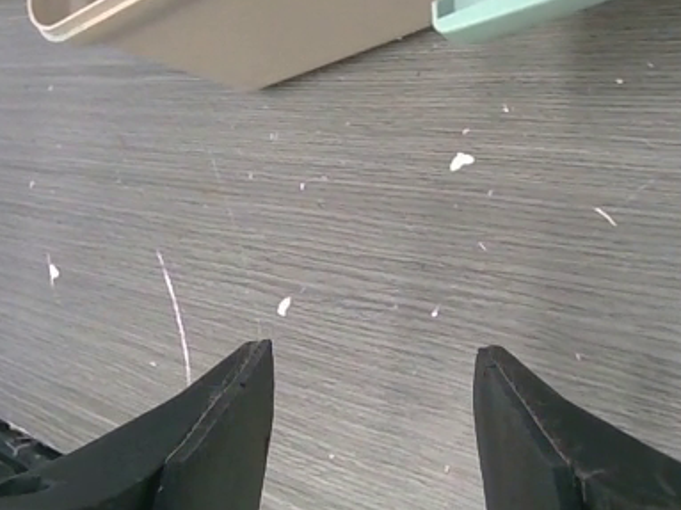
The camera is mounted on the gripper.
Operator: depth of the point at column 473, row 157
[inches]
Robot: 11.1
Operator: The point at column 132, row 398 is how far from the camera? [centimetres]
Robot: 38.0
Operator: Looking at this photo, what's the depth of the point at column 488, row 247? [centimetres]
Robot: 27.2
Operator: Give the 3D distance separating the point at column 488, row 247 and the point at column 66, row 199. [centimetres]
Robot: 28.8
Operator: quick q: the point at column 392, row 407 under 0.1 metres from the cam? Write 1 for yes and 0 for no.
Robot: 0
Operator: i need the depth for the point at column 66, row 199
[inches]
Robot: 17.5
